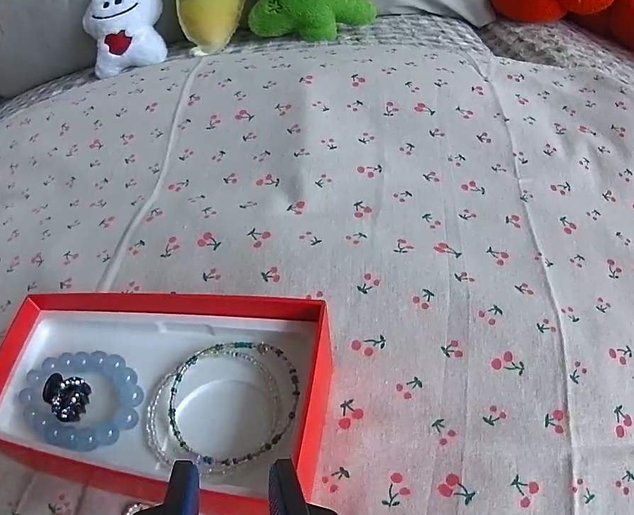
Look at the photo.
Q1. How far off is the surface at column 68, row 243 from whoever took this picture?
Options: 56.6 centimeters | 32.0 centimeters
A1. 32.0 centimeters

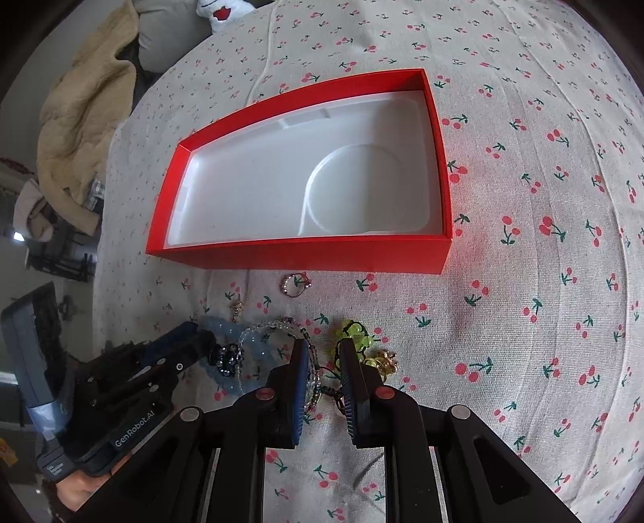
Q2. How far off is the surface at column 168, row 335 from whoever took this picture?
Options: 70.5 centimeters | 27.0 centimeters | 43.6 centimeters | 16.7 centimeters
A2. 16.7 centimeters

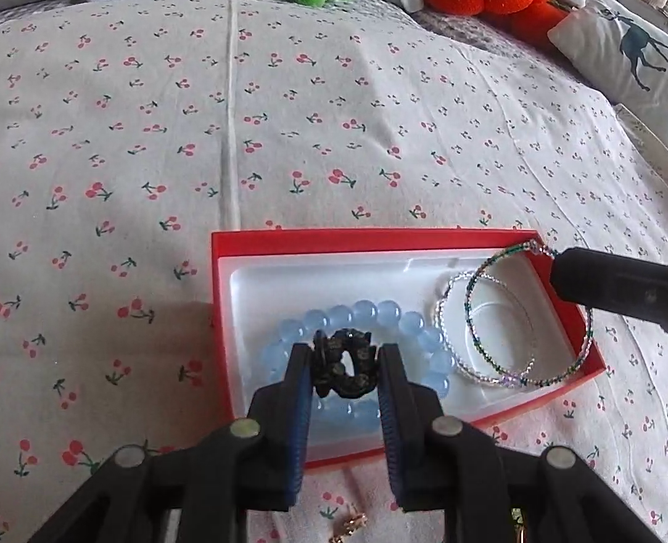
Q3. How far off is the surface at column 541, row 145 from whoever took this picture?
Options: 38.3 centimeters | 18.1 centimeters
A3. 38.3 centimeters

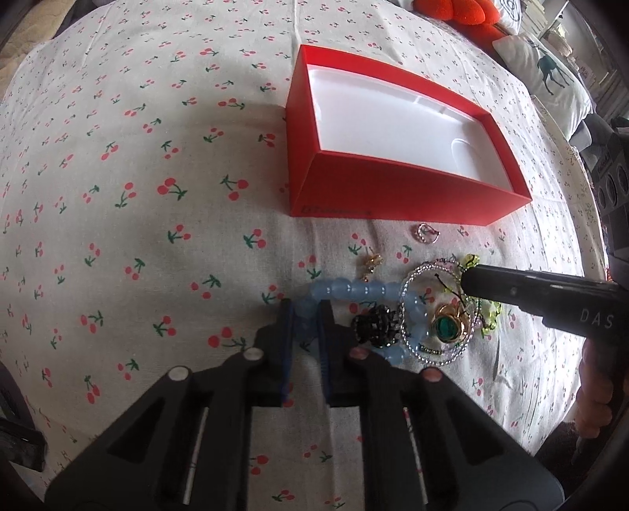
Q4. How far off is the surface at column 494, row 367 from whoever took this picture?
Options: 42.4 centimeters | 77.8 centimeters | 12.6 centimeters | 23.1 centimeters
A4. 12.6 centimeters

